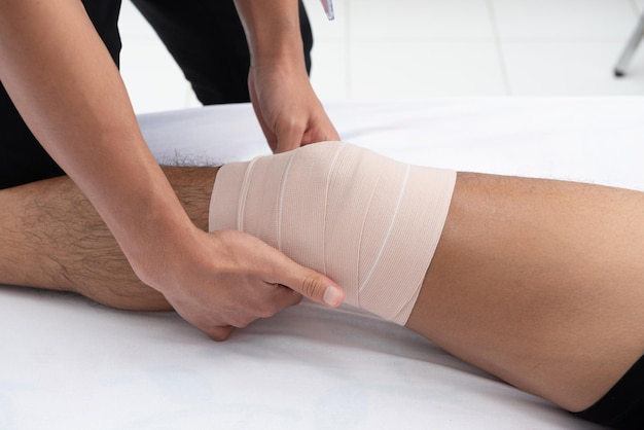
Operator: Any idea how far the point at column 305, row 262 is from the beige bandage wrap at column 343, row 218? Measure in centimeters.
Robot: ~5.0 cm
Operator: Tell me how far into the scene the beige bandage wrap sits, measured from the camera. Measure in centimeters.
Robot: ~81.0 cm
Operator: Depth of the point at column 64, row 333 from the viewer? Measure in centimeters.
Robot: ~86.0 cm
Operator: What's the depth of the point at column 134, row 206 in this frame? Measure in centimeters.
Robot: ~77.9 cm
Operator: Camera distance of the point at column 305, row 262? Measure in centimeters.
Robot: ~83.3 cm
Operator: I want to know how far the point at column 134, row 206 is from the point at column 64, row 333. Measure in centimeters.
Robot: ~14.8 cm
